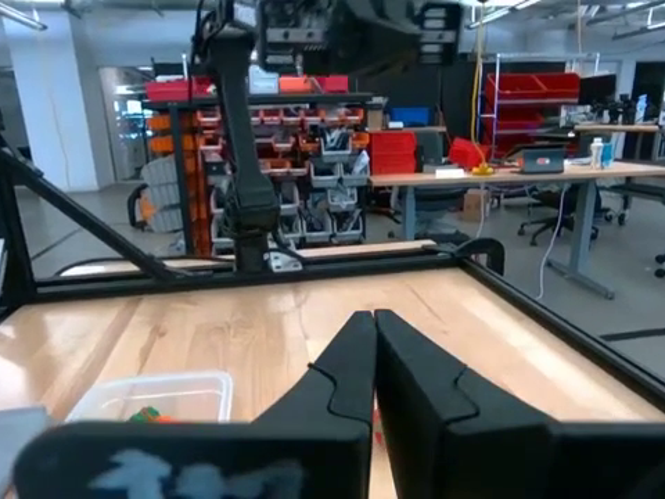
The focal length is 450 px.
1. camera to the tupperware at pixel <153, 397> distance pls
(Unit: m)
0.387
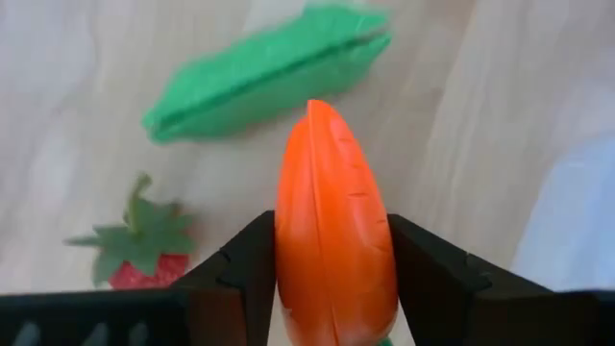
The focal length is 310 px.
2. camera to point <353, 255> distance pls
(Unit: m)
0.082
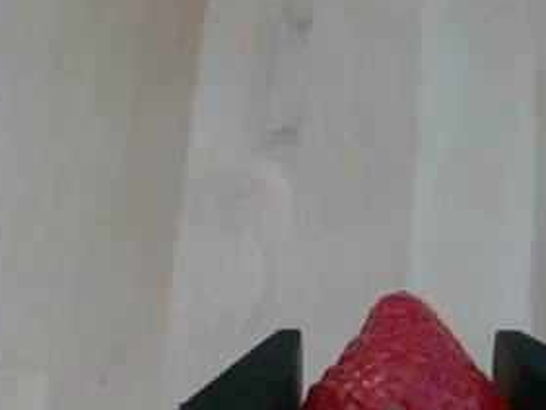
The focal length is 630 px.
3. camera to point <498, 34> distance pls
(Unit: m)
0.256
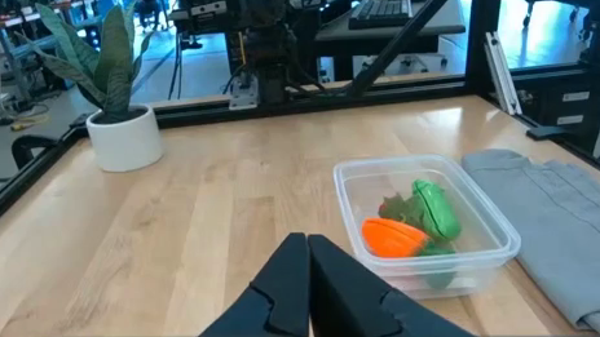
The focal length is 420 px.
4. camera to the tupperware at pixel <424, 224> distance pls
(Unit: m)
0.384
